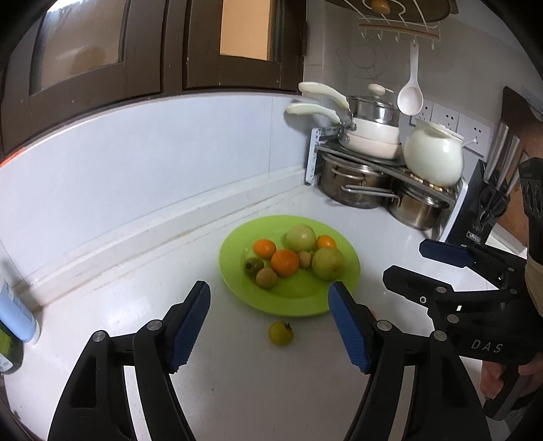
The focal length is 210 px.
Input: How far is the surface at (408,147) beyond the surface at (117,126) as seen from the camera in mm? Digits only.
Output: 139
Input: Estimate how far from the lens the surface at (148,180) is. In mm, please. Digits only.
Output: 292
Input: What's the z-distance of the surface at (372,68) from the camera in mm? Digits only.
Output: 387
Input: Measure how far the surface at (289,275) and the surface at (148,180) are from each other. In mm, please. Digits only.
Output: 268
